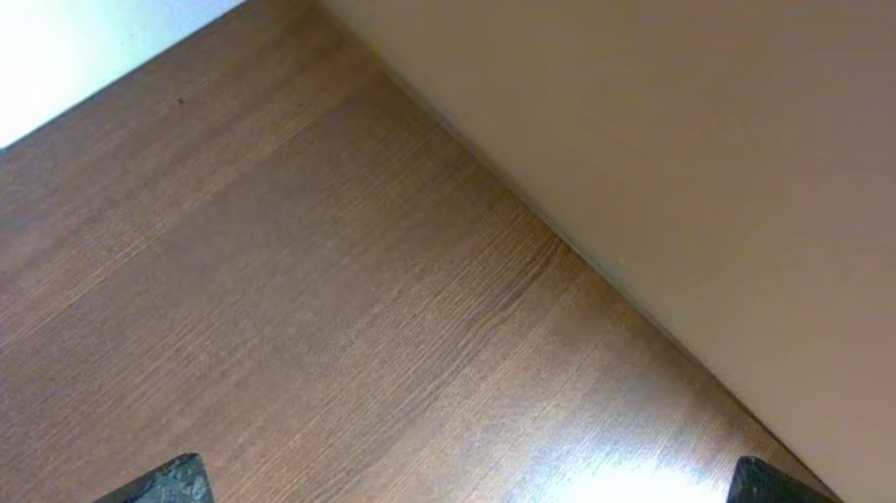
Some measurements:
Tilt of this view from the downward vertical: 22°
